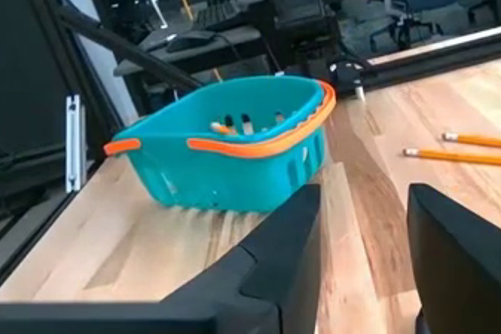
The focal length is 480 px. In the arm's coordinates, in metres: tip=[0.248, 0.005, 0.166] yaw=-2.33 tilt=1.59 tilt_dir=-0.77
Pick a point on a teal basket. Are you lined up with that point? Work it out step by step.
Teal basket: at (223, 152)
Where the gripper would land, going straight down: below the picture
Error right in the picture ~ -0.123 m
Error up in the picture ~ 0.308 m
Picture right, in the arm's axes = (cos(yaw), sin(yaw)) = (cos(-2.33), sin(-2.33)) = (-0.688, -0.725)
Picture up, in the arm's axes = (-sin(yaw), cos(yaw)) = (0.725, -0.688)
Move = error right * picture right + error up * picture up = -0.123 * (-0.688, -0.725) + 0.308 * (0.725, -0.688) = (0.308, -0.123) m
Target = tip + move = (0.248, 0.005) + (0.308, -0.123) = (0.556, -0.118) m
Length of the move = sqrt(0.308**2 + (-0.123)**2) = 0.332 m
Lined up (within 0.02 m)? 0.332 >= 0.02, so no
